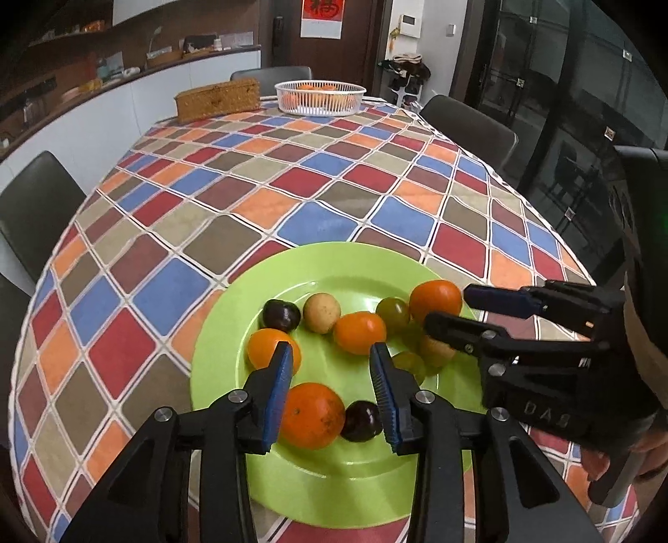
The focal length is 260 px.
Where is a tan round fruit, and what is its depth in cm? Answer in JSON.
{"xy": [321, 312], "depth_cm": 17.8}
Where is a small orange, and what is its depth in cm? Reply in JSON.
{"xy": [358, 331], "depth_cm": 16.2}
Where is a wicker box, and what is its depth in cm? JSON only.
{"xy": [233, 97], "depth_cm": 55.2}
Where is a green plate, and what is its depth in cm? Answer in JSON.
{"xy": [342, 485], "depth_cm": 11.8}
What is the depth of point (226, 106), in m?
0.565
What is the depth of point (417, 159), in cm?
42.6
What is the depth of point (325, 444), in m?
0.124
